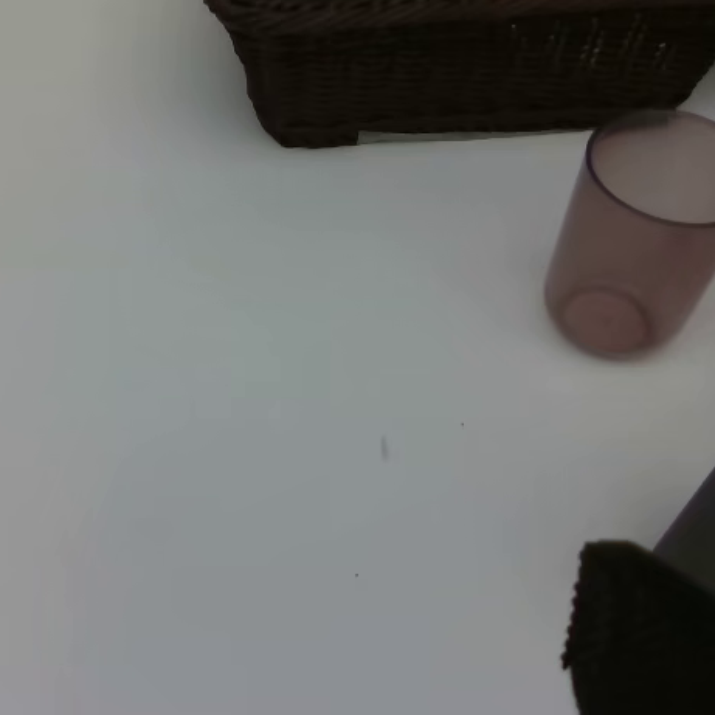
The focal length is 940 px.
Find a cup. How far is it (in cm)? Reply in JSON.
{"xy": [635, 234], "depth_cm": 39.3}
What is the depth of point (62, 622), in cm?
38.5
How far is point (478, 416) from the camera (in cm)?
44.4
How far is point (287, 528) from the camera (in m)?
0.410
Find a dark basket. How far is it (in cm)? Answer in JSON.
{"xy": [464, 79], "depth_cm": 51.5}
